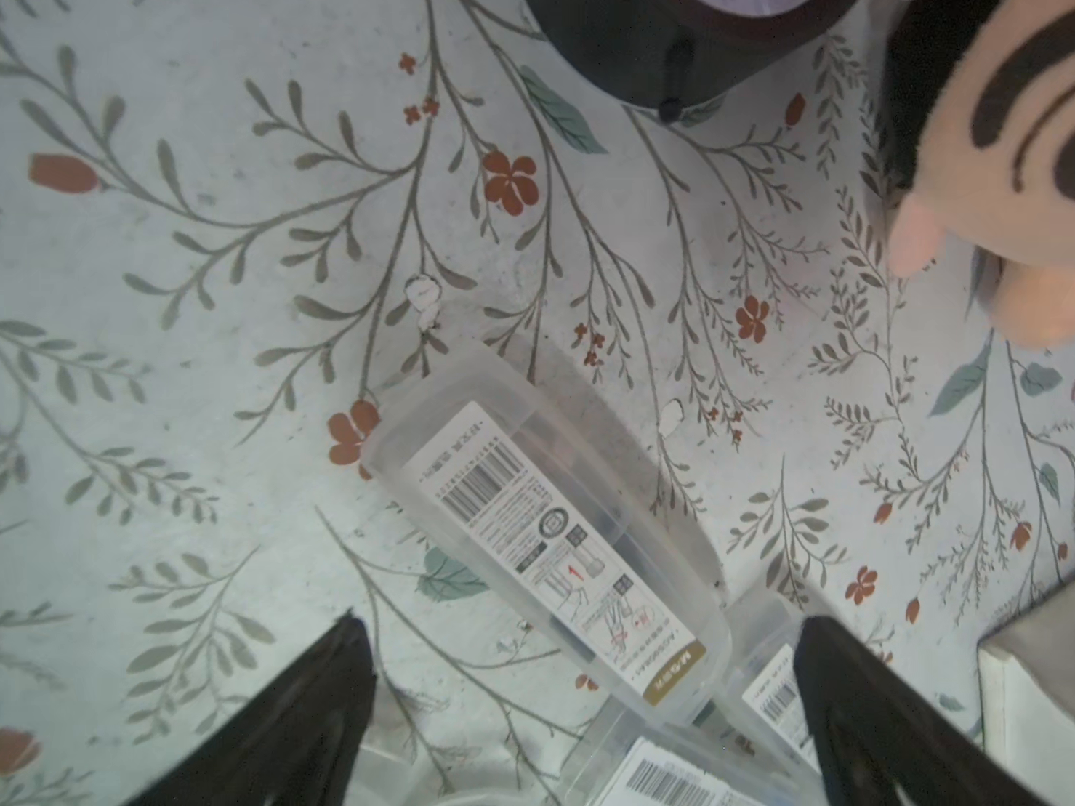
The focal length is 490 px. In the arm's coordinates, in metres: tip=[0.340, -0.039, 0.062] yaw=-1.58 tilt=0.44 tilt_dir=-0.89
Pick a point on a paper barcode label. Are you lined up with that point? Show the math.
Paper barcode label: pixel (469, 468)
Spot straight below the gripper: (544, 527)
Gap right in the image ~ -0.019 m
Gap up in the image ~ 0.019 m
Image right, in the arm's axes = (cos(yaw), sin(yaw)) = (cos(-1.58), sin(-1.58)) = (-0.009, -1.000)
Image up, in the arm's axes = (-sin(yaw), cos(yaw)) = (1.000, -0.009)
Move = gap right * image right + gap up * image up = -0.019 * (-0.009, -1.000) + 0.019 * (1.000, -0.009) = (0.019, 0.019) m
New position = tip + move = (0.340, -0.039) + (0.019, 0.019) = (0.359, -0.020) m
Length of the move = sqrt(0.019**2 + 0.019**2) = 0.027 m
Lined up (within 0.02 m)? 0.027 >= 0.02, so no
